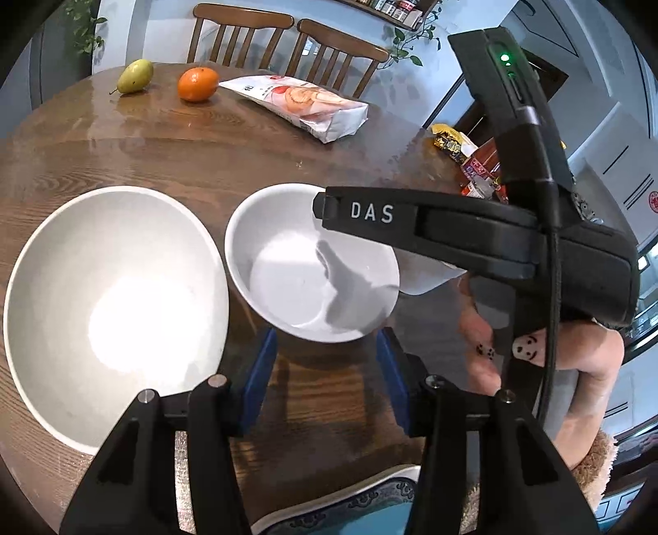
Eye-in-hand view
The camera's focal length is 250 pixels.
Q1. Is the gap between the camera and pixel <155, 272> smaller than 0.24 m? Yes or no?
A1. Yes.

Q2. Compute the depth of pixel <471, 116> in camera coordinates.
A2. 2.49 m.

Q3. Is pixel <432, 229> less than 0.03 m away from where the picture was taken? Yes or no?
A3. No.

